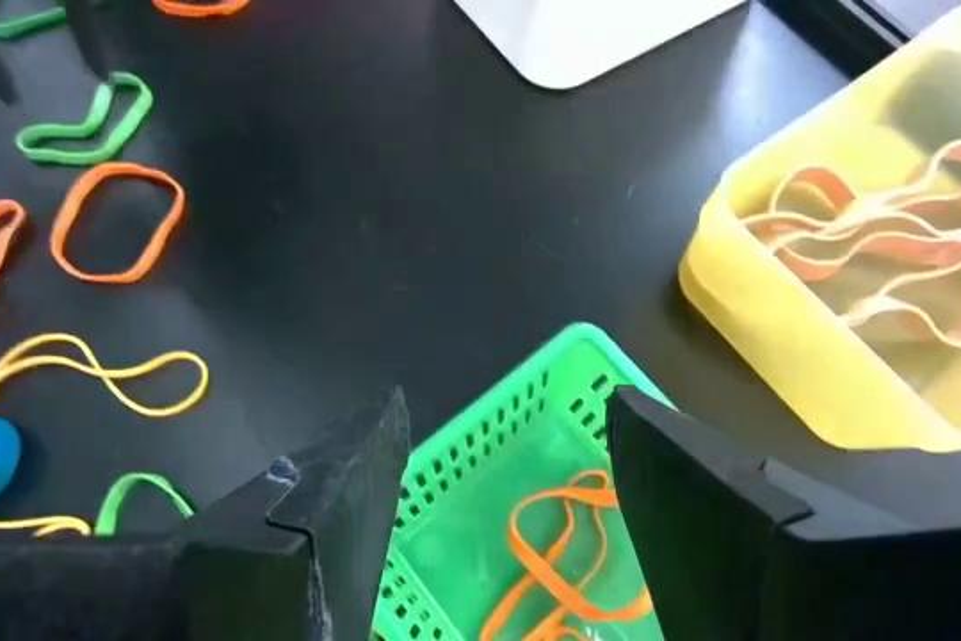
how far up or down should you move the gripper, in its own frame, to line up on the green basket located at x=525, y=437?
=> Down 72 millimetres.
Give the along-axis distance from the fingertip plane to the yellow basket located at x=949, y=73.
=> Approximately 204 millimetres.
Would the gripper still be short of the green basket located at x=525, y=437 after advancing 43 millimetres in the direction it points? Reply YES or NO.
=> YES.
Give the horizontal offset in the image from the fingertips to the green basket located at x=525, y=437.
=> Right 15 millimetres.
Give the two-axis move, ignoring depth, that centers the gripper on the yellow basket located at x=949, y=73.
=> Right 224 millimetres and up 68 millimetres.
